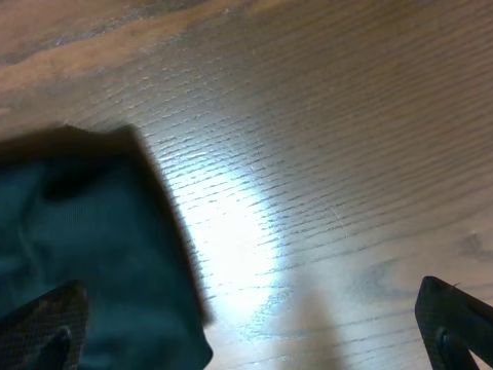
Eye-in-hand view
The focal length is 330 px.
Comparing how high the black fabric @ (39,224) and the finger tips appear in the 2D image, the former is higher.
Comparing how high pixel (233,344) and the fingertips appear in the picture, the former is lower.
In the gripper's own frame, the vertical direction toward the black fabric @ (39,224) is down.
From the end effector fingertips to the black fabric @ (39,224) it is 16.0 centimetres.
